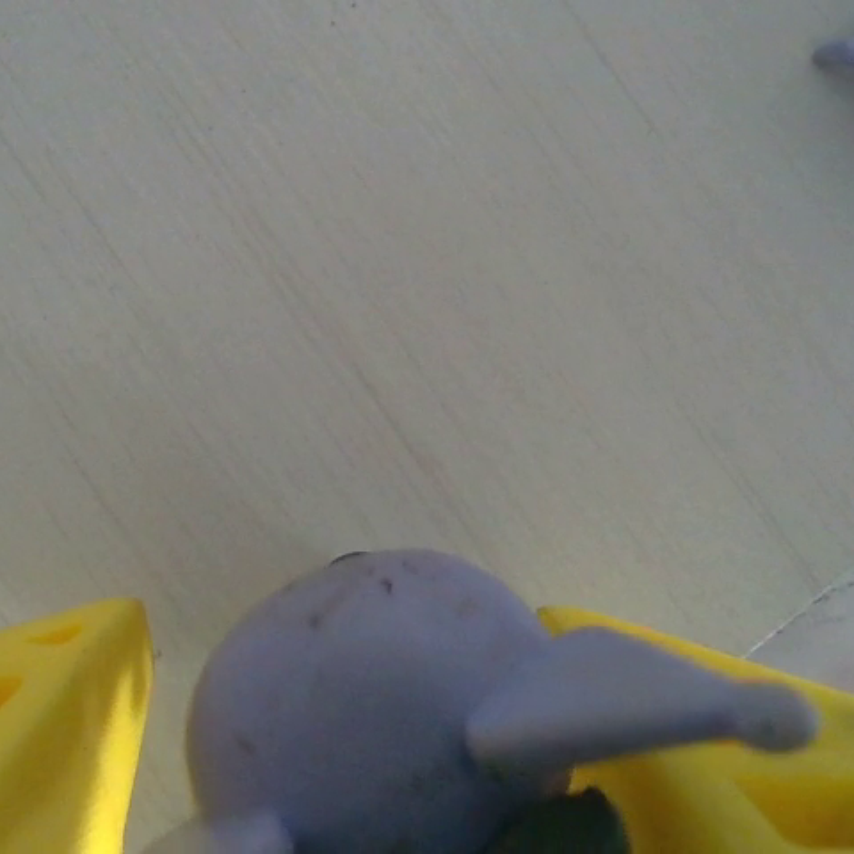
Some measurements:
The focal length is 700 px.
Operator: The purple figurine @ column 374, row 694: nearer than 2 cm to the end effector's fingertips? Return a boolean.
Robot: False
